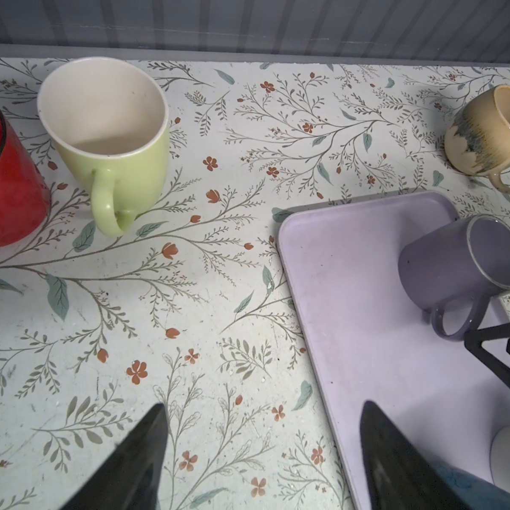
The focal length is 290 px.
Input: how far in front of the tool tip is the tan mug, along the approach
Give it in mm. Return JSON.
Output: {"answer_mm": 341}
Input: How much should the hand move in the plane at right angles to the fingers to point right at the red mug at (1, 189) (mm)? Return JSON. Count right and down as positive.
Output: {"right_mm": -176, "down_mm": -37}
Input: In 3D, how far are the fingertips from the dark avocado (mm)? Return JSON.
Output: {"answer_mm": null}
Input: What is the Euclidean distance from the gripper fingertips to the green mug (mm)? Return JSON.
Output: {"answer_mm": 182}
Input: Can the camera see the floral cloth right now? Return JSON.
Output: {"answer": true}
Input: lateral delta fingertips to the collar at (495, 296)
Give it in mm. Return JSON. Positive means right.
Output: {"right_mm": null}
